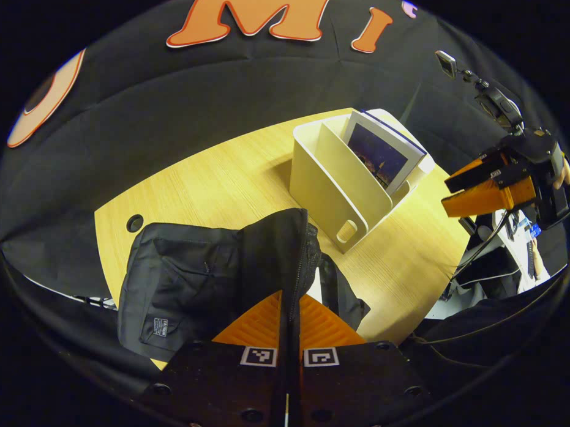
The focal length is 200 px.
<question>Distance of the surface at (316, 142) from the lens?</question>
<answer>419 mm</answer>
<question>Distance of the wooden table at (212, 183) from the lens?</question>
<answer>503 mm</answer>
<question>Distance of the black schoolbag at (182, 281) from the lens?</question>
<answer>311 mm</answer>
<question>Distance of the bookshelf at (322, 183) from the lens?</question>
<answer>359 mm</answer>
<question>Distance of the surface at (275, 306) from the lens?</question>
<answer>113 mm</answer>
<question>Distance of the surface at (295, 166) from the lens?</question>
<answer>411 mm</answer>
